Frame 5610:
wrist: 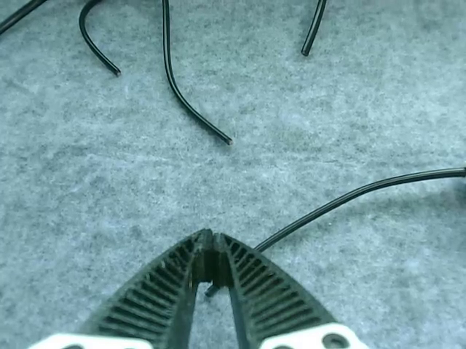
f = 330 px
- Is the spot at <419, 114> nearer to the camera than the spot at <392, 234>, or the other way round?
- the spot at <392, 234>
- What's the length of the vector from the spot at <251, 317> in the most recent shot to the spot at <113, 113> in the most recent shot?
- ~150 millimeters
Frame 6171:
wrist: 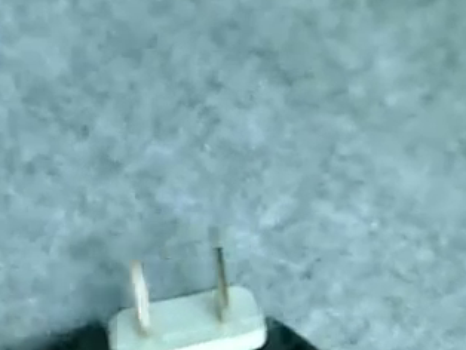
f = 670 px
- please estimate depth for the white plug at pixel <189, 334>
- ~108 millimeters
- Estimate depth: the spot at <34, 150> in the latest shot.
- ~102 millimeters
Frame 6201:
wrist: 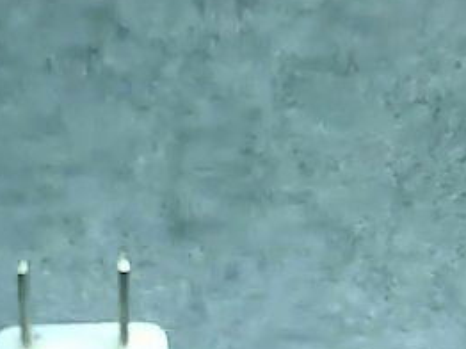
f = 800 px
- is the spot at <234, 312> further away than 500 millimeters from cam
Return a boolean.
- false
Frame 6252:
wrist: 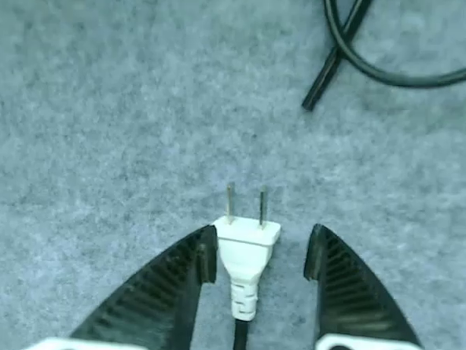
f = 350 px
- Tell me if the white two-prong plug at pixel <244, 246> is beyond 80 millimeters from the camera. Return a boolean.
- true
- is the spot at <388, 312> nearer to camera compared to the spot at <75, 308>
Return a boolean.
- true
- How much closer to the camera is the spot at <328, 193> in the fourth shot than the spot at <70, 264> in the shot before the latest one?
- 77 millimeters
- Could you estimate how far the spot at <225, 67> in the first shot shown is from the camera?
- ~202 millimeters
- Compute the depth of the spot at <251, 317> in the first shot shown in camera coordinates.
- ~83 millimeters
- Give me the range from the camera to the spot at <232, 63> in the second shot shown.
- ~107 millimeters
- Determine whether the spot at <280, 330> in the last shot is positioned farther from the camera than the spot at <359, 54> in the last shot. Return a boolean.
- true
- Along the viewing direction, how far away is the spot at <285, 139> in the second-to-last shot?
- ~221 millimeters
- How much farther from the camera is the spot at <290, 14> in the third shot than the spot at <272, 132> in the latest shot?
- 97 millimeters
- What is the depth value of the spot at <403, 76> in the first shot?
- ~191 millimeters
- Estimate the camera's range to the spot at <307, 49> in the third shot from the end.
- ~111 millimeters
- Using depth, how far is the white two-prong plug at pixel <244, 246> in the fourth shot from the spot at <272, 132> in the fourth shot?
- ~42 millimeters
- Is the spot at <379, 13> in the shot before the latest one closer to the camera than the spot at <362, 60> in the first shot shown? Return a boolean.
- false
